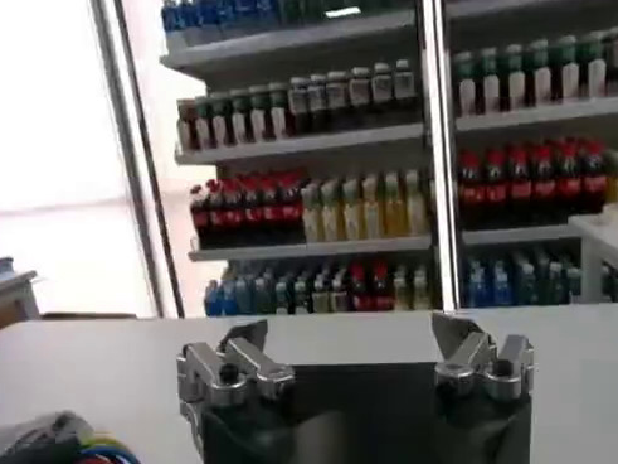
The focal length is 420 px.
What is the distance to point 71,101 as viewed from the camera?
2320mm

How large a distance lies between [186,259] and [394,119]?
143.1 centimetres

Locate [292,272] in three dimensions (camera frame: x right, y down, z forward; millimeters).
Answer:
(-60, 158, 1615)

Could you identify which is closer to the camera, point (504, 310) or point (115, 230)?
point (504, 310)

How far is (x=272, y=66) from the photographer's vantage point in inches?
64.03

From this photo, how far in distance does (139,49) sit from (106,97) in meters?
0.322

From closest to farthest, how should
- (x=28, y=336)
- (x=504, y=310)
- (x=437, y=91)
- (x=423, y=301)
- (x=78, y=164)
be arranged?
(x=504, y=310) < (x=28, y=336) < (x=437, y=91) < (x=423, y=301) < (x=78, y=164)

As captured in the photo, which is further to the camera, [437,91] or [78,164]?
[78,164]

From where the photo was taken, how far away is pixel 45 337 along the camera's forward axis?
30.15 inches

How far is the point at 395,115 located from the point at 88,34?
5.667 feet

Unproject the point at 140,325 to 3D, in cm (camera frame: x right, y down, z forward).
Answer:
(-29.3, 16.4, 74.9)

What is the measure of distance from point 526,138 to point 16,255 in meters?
2.886

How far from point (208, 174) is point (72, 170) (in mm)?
854

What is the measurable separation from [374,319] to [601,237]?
0.597 m

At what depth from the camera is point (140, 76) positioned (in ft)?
7.013

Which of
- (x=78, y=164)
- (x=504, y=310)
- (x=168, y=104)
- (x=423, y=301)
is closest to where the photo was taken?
(x=504, y=310)

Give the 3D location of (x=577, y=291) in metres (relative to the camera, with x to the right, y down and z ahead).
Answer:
(0.820, 0.183, 1.203)

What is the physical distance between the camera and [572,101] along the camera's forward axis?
1170mm

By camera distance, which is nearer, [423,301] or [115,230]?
[423,301]

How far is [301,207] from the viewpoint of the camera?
145.0 centimetres

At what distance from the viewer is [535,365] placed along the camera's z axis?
0.449 meters

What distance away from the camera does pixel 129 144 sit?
226.4 cm

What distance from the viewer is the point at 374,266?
1.481 m
